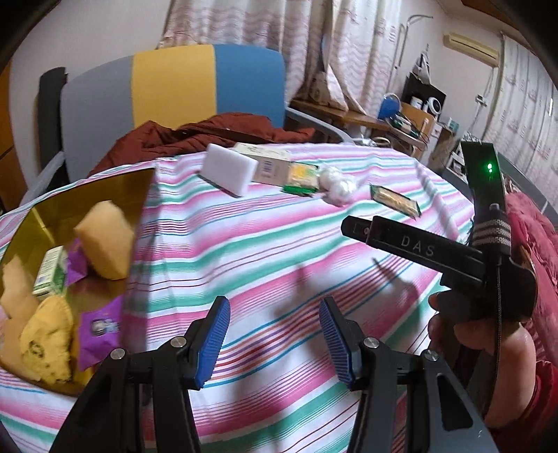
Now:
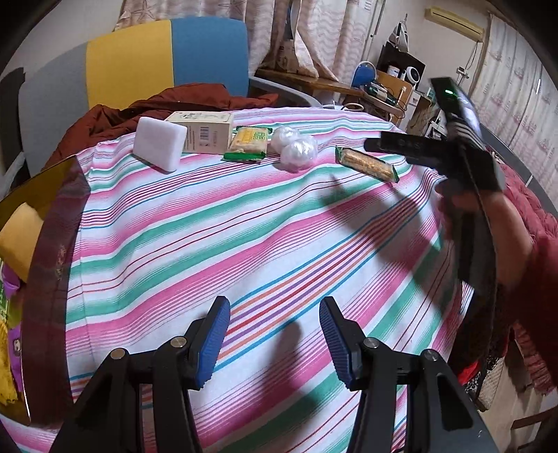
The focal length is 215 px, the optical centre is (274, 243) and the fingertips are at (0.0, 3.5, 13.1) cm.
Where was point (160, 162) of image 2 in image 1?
[231, 187]
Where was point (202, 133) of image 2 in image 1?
[265, 166]
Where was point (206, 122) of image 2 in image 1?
[270, 157]
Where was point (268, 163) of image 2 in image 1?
[319, 197]
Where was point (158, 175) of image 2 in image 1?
[229, 197]
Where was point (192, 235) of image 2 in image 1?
[269, 250]
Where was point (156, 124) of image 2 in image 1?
[227, 154]
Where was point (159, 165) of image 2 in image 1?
[229, 189]
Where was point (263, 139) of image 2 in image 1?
[313, 176]
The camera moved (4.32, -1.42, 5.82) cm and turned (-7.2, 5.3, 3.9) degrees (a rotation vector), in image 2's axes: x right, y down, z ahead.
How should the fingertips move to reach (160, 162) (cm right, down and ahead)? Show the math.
Match in image 1: (231, 187)
Lens distortion: too large to triangulate
Depth ≈ 22.3 cm
Right of the camera ≈ -13.9 cm
Down from the camera ≈ -9.9 cm
Offset = (right, down, depth) − fingertips = (-13.9, -9.9, 22.3) − (0.0, 3.5, 13.1) = (-13.9, -13.4, 9.2) cm
Would the fingertips close on that exact spot? no
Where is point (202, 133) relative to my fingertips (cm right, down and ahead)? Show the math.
Match in image 1: (265, 166)
Lens distortion: too large to triangulate
Depth ≈ 24.5 cm
Right of the camera ≈ -9.5 cm
Down from the camera ≈ -14.6 cm
Offset = (right, down, depth) − fingertips = (-9.5, -14.6, 24.5) − (0.0, 3.5, 13.1) = (-9.5, -18.1, 11.4) cm
Would the fingertips close on that exact spot? no
